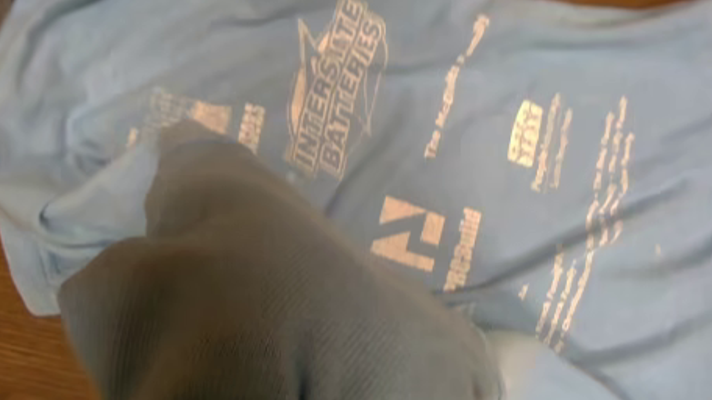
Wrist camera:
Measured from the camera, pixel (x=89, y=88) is 0.29 m away.
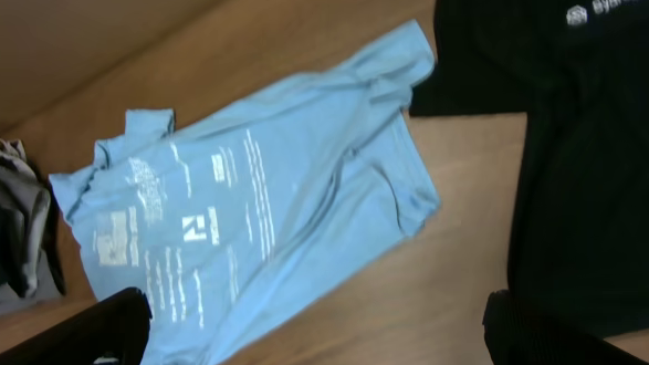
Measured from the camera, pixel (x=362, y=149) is 0.48 m away.
